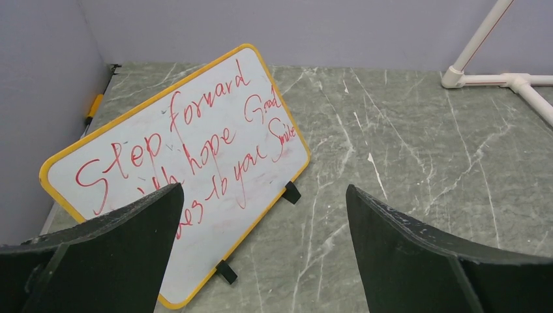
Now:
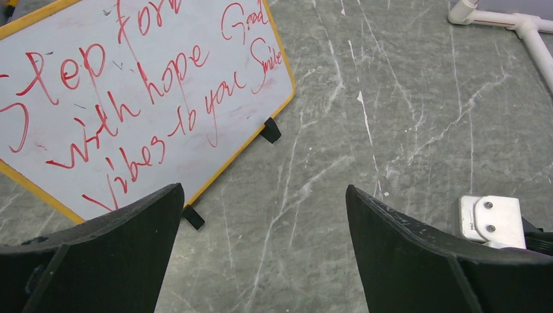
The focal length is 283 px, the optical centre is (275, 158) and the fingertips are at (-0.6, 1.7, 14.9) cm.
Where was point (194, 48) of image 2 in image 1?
[224, 130]
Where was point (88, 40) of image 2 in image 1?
[150, 131]
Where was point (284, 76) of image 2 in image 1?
[299, 146]
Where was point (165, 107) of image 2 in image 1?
[203, 177]
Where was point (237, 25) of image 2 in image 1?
[257, 110]
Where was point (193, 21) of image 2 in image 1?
[223, 111]
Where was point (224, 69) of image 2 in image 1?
[248, 144]
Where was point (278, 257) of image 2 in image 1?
[307, 310]
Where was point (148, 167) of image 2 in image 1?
[189, 226]
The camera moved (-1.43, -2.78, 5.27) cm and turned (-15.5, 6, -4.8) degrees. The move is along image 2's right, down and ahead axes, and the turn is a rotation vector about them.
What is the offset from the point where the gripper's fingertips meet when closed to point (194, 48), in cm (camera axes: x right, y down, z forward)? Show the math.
In image 1: (224, 130)
Lens distortion: small
Corrected for the turn = (224, 130) rotated by (15.5, -6, 4.8) degrees = (194, 41)
Shift in y = 41 − 48 = -7 px, too small to triangulate
Depth ≈ 28.0 cm
Right of the camera = (x − centre x) × depth / focal length = (194 − 275) × 28.0 / 283 = -8.0 cm
Down from the camera = (y − centre y) × depth / focal length = (48 − 158) × 28.0 / 283 = -10.9 cm
From the fingertips = (right, down, depth) − fingertips = (-8.0, -10.9, 28.0) − (-0.6, 1.7, 14.9) = (-7.4, -12.6, 13.1) cm
If I closed now, would that point be between the fingertips? no
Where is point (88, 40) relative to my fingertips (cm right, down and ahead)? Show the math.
In image 1: (150, 131)
Lens distortion: small, but the shift is too small to rely on once the turn is undone
Depth ≈ 21.6 cm
Right of the camera ≈ -14.5 cm
Down from the camera ≈ -9.1 cm
From the fingertips = (right, down, depth) − fingertips = (-14.5, -9.1, 21.6) − (-0.6, 1.7, 14.9) = (-13.9, -10.8, 6.7) cm
If I closed now, would that point be between the fingertips? no
